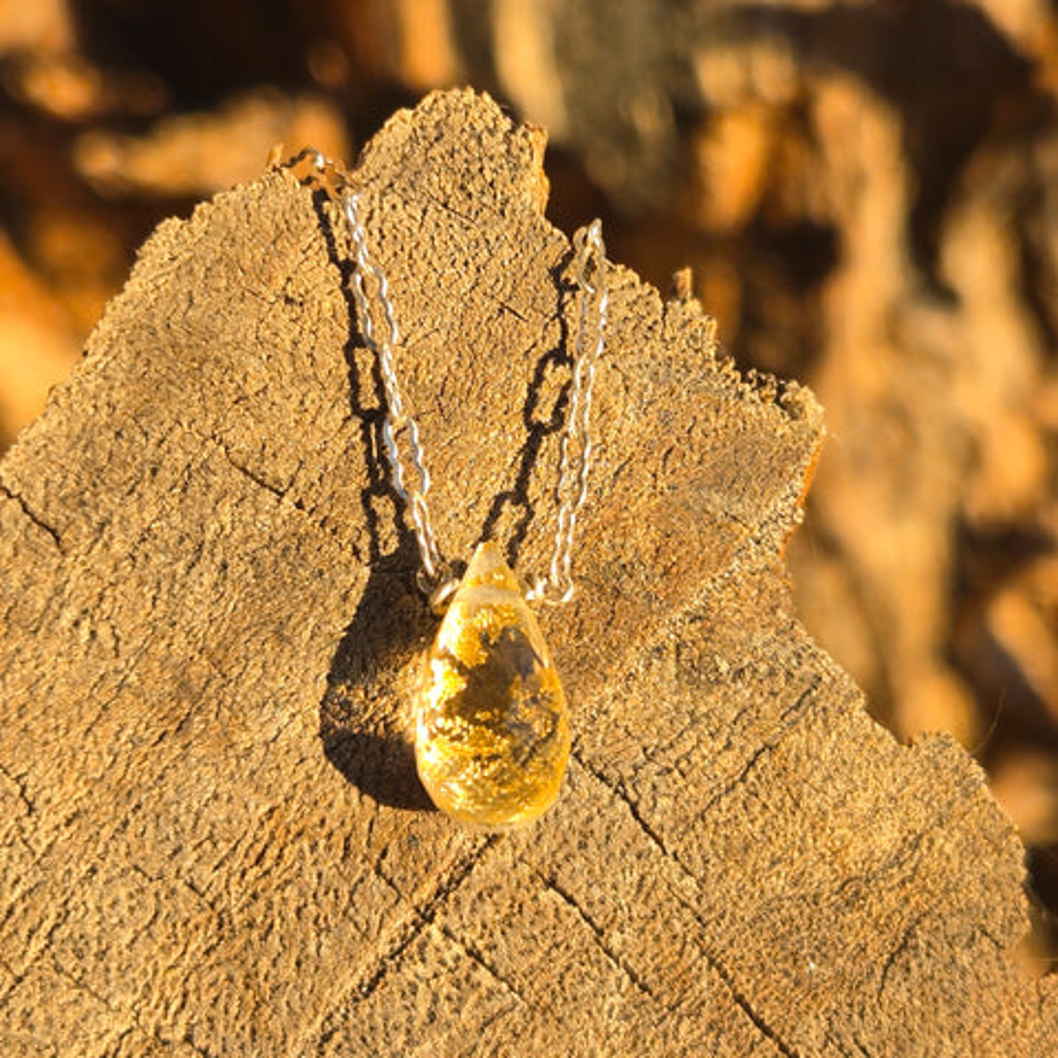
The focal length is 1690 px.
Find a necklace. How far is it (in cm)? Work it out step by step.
Pixel: (486, 611)
Endpoints: (333, 162), (512, 823)
Span in pixels = sqrt((512 - 333)^2 + (823 - 162)^2) = 685 px
True span: about 4.1 cm
Depth = focal length * true span / span in pixels = 1690 * 4.1 / 685 = 10.1 cm
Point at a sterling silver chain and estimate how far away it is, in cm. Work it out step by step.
Pixel: (406, 426)
Endpoints: (309, 148), (569, 598)
Span in pixels = sqrt((569 - 309)^2 + (598 - 148)^2) = 520 px
True span: about 3.2 cm
Depth = focal length * true span / span in pixels = 1690 * 3.2 / 520 = 10.4 cm
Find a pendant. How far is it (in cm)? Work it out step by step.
Pixel: (490, 704)
Endpoints: (486, 543), (494, 825)
Span in pixels = sqrt((494 - 486)^2 + (825 - 543)^2) = 282 px
True span: about 1.7 cm
Depth = focal length * true span / span in pixels = 1690 * 1.7 / 282 = 10.2 cm
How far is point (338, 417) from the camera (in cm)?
10.4
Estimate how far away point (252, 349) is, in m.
0.104
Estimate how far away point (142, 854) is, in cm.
9.8
